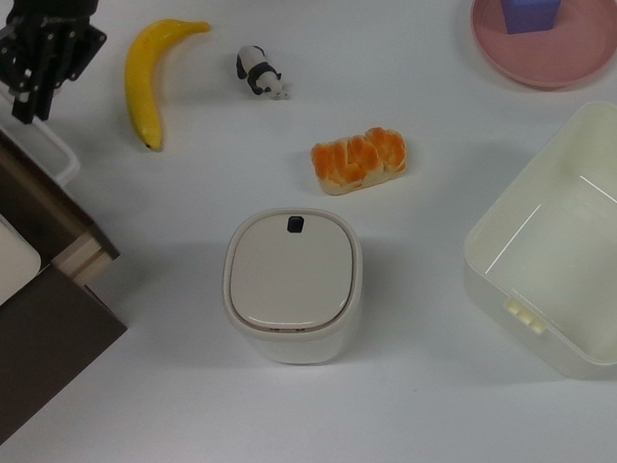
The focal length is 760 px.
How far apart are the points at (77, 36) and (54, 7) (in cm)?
5.7
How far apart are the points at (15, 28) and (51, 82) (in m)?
0.080
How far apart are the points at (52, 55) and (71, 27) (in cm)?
3.3
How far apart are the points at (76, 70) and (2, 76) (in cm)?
7.2
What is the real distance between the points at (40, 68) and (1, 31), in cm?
5.0
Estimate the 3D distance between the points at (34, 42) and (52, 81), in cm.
5.5
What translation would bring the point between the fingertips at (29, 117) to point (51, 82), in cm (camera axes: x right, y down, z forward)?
2.9, -3.3, -1.5
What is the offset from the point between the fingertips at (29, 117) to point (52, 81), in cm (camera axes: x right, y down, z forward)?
3.1, -3.4, -1.6
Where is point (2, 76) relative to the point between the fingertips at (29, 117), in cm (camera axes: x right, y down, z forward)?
0.2, -3.4, -5.3
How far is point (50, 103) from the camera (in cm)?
76.7
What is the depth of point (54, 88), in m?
0.758
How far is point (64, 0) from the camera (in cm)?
67.3
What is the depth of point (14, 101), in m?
0.735
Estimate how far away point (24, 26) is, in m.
0.678
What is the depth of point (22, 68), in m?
0.729
